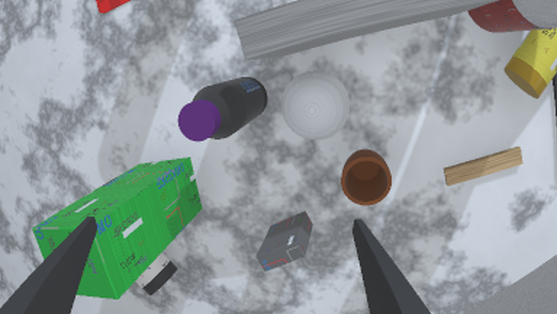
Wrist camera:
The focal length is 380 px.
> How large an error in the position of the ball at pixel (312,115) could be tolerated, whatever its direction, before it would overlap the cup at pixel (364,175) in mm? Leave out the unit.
28
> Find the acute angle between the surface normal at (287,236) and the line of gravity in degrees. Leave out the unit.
89
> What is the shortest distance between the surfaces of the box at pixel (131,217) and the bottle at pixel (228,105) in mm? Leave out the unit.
76
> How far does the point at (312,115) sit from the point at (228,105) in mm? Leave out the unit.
78
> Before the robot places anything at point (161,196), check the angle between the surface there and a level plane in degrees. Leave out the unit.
90
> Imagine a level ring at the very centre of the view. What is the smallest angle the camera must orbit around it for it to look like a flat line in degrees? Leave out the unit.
71
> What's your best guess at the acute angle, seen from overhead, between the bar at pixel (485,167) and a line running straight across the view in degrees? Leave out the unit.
19
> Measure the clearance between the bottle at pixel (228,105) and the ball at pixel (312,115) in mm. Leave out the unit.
21
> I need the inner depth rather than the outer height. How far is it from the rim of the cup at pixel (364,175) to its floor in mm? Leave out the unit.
49
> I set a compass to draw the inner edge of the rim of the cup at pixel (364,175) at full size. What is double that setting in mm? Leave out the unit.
41
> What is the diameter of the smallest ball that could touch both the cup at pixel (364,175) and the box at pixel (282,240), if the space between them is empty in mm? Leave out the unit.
61
